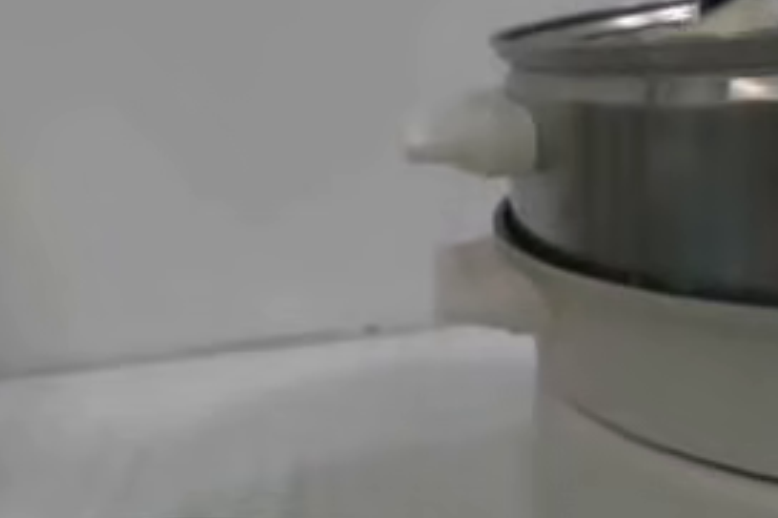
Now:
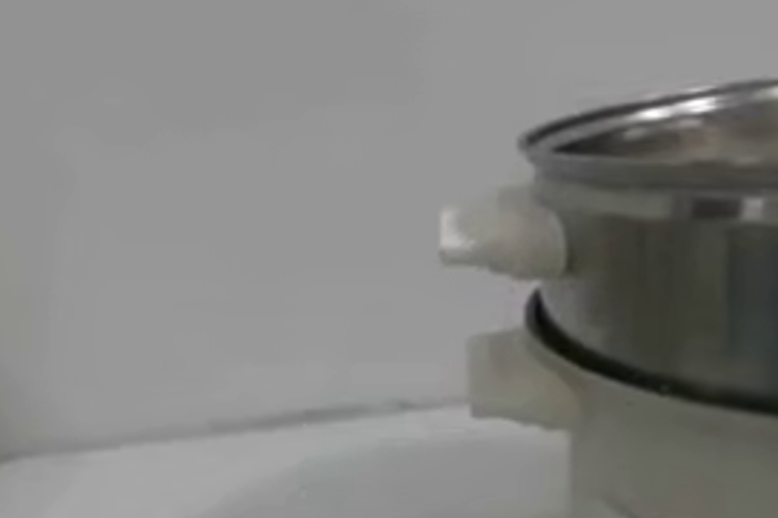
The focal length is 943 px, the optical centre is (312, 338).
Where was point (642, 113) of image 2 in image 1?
[618, 20]
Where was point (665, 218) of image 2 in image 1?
[637, 104]
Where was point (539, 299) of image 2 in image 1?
[509, 206]
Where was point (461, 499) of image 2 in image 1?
[429, 417]
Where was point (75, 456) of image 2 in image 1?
[39, 380]
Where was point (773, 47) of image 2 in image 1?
out of view
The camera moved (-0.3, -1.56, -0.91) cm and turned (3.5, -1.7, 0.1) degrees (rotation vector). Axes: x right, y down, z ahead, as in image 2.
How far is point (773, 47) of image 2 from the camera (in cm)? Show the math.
Match in image 1: out of view, so can't triangulate
Estimated depth ≈ 62.6 cm
